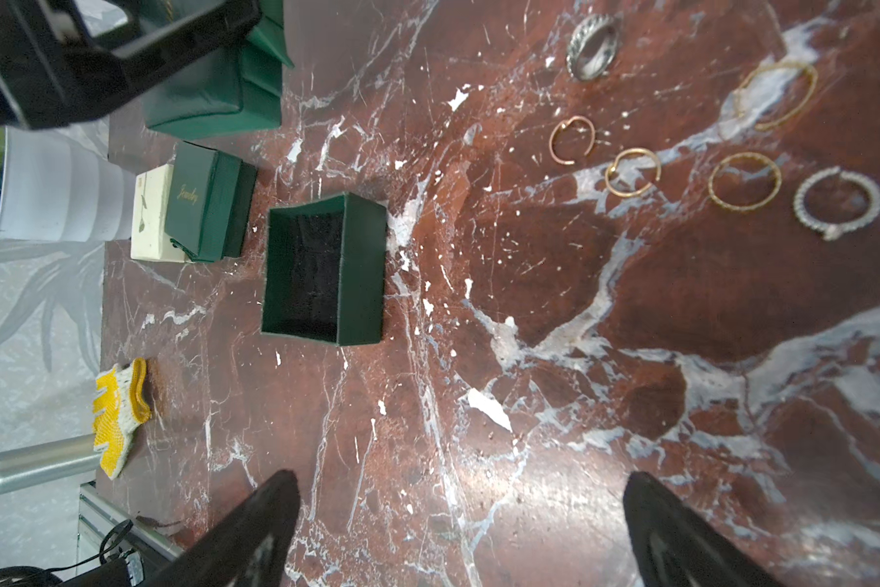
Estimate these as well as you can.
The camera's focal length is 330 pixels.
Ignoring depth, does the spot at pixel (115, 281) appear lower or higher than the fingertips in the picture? higher
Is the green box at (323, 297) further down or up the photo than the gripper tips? up
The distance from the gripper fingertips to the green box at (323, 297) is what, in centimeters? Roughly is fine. 16 centimeters
